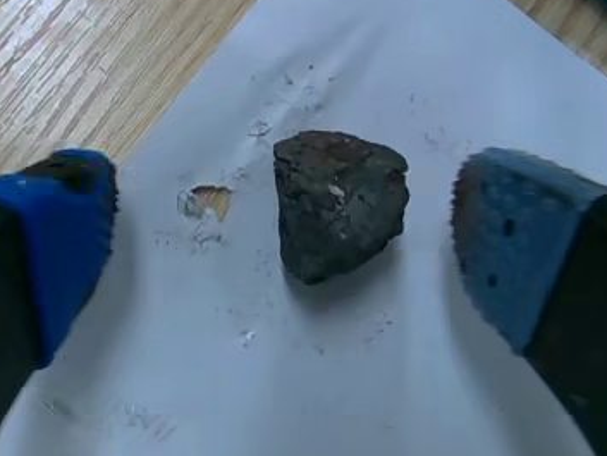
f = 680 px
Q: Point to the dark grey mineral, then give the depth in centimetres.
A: (339, 202), 11.4 centimetres
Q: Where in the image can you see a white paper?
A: (391, 444)
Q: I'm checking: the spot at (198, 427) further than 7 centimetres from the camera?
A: Yes
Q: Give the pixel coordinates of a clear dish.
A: This image doesn't seem to have a clear dish in it.
